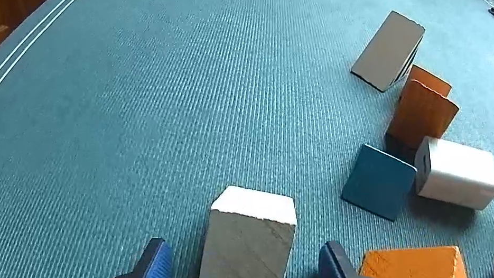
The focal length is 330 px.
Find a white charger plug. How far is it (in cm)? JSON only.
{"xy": [457, 181], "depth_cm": 13.0}
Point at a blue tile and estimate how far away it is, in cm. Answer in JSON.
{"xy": [378, 181], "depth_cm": 13.9}
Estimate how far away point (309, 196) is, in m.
0.15
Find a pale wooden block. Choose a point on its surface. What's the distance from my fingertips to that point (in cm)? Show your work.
Where the fingertips would meet: pixel (241, 244), depth ≈ 13.1 cm
Pale wooden block: pixel (248, 252), depth ≈ 10.6 cm
Ahead = object depth - fingertip depth = 10.6 - 13.1 = -2.5 cm
Right of the fingertips ≈ 0.2 cm
Down from the fingertips ≈ -0.4 cm
Distance = √(ahead² + right² + down²) = √((-2.5)² + 0.2² + (-0.4)²) = 2.5 cm
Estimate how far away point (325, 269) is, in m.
0.11
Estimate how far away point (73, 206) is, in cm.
13.6
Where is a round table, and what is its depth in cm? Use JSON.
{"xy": [164, 67], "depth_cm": 20.4}
